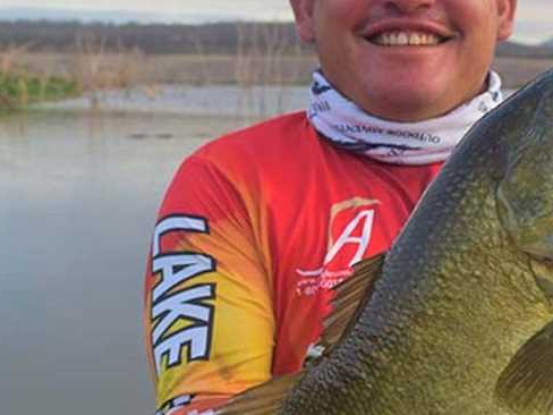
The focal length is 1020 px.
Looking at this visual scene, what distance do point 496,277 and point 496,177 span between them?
156 mm

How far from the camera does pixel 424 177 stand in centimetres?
246

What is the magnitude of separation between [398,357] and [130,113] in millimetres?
28802

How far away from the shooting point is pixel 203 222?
226 centimetres

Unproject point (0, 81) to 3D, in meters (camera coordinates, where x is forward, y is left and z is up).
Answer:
(37.04, 9.59, 4.38)

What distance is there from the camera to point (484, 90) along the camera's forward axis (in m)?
2.61

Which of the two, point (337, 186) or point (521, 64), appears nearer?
point (337, 186)

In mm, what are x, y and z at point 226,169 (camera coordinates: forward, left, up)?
(2366, 113, 86)

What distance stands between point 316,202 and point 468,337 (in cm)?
91

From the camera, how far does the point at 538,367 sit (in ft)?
4.80

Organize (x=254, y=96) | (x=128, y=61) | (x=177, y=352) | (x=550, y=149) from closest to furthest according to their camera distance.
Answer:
(x=550, y=149) → (x=177, y=352) → (x=254, y=96) → (x=128, y=61)

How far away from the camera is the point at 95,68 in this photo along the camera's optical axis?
37937 millimetres

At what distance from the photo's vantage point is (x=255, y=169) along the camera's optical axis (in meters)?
2.38

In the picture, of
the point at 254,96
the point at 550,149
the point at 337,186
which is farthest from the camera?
the point at 254,96

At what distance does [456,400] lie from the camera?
1515mm

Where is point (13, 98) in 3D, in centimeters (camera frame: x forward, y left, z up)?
(3552, 880, 364)

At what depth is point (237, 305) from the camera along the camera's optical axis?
212 centimetres

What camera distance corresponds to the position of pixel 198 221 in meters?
2.26

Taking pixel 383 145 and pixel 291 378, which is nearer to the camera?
pixel 291 378

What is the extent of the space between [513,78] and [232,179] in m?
37.8

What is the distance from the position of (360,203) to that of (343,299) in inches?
28.6

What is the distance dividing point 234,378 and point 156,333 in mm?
206

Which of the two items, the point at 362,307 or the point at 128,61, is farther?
the point at 128,61
